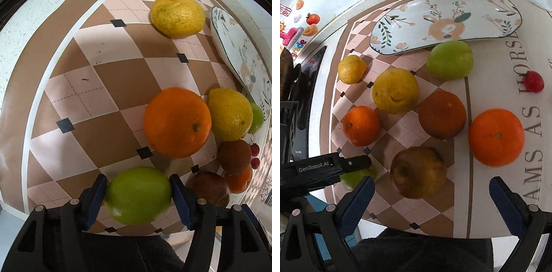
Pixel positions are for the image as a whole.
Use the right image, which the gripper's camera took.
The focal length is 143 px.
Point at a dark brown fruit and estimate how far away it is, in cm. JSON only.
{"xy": [443, 115], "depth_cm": 13.9}
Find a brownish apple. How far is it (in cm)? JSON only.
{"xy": [417, 172], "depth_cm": 14.2}
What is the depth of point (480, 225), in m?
0.166
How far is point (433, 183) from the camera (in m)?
0.145
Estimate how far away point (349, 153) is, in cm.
23.8
